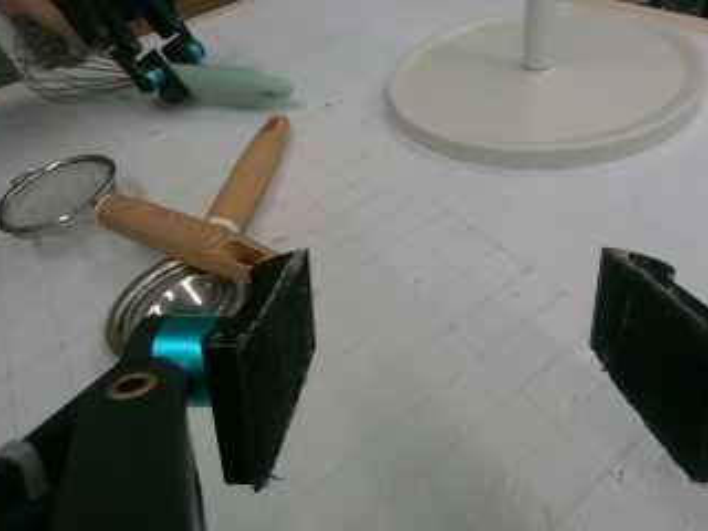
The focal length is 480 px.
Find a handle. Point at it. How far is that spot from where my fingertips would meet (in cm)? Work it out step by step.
Where the fingertips would meet: at (443, 292), depth ≈ 11.2 cm
Handle: at (213, 248), depth ≈ 21.6 cm
Ahead = object depth - fingertip depth = 21.6 - 11.2 = 10.4 cm
Right of the fingertips ≈ -9.5 cm
Down from the fingertips ≈ -1.3 cm
Straight-line distance = √(ahead² + right² + down²) = √(10.4² + (-9.5)² + (-1.3)²) = 14.1 cm
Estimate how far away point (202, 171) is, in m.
0.318
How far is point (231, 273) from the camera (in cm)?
21.4
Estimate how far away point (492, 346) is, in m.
0.194
